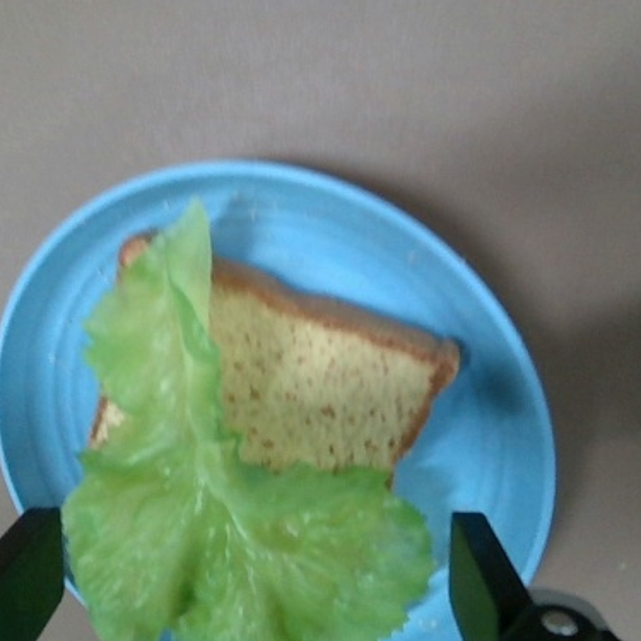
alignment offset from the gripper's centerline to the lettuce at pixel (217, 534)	Left: 1.7 cm and down: 2.3 cm.
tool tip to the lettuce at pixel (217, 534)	5.1 cm.
